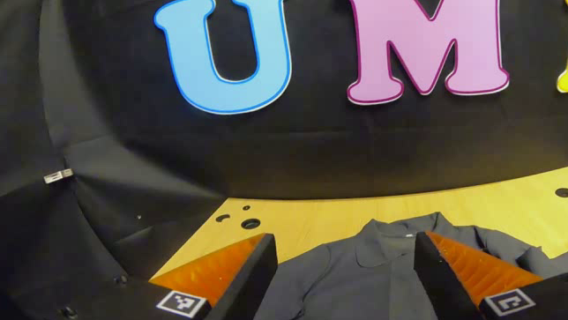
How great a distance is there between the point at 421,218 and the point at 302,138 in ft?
1.146

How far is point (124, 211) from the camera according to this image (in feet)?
2.640

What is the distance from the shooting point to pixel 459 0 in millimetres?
378

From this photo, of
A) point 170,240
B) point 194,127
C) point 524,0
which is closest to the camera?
point 524,0

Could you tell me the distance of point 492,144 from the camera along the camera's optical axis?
1.773 feet

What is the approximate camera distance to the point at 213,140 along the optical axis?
0.717 meters

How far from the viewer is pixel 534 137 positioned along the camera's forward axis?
49.8 centimetres

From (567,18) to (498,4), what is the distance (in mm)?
208

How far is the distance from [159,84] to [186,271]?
0.648 metres

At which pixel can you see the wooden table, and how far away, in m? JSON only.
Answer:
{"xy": [531, 202], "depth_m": 0.486}

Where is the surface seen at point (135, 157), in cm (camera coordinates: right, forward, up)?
(-46.8, 80.2, -1.2)

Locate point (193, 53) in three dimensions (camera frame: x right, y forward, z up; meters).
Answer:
(-0.217, 0.580, 0.261)

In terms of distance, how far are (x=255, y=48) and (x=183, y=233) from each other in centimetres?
69.2

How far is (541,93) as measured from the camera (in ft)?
1.405

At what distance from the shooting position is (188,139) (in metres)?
0.730

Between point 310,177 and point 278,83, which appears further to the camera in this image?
point 310,177

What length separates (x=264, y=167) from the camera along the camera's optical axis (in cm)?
74.6

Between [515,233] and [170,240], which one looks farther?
[170,240]
